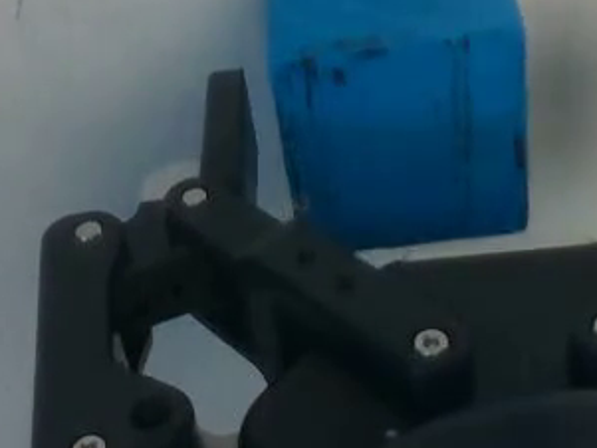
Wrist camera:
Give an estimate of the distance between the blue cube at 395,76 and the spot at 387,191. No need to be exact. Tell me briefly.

Best guess: 0.03 m.

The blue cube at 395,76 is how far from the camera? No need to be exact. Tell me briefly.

Roughly 0.23 m.

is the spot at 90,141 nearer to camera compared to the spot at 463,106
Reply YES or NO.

NO

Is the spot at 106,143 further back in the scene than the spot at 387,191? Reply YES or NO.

YES

